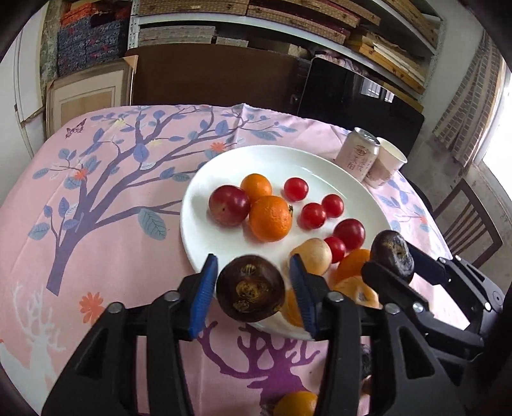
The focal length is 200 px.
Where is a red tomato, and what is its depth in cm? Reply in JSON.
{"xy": [351, 231], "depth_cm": 19.1}
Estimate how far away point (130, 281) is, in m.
0.145
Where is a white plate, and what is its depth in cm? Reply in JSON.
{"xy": [203, 236], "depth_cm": 17.8}
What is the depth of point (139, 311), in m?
0.072
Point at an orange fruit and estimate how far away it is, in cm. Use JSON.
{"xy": [271, 212], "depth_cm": 17.6}
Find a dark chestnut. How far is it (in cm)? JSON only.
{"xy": [249, 289], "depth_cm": 9.9}
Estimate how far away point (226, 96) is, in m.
0.863
